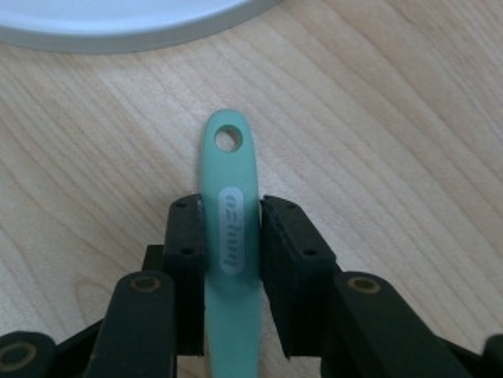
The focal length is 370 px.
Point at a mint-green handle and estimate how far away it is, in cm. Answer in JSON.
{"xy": [228, 178], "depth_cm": 9.0}
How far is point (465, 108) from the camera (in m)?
0.116
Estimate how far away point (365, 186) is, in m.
0.115
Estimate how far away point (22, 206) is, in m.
0.107
